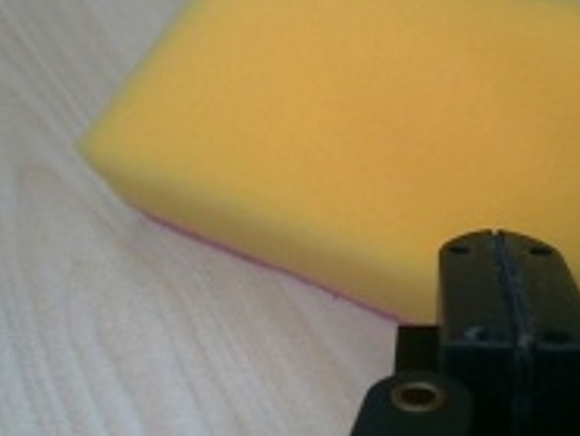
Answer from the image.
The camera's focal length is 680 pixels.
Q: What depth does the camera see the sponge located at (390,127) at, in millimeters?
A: Maybe 131 millimeters.
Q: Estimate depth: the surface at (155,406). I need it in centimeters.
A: Looks like 14.9 centimeters.
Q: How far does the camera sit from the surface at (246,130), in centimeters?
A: The depth is 14.1 centimeters.
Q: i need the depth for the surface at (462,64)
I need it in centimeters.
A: Roughly 12.0 centimeters.
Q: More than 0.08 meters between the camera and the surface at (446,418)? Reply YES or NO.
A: NO.
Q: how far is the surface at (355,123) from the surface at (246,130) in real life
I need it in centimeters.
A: The distance is about 2.2 centimeters.
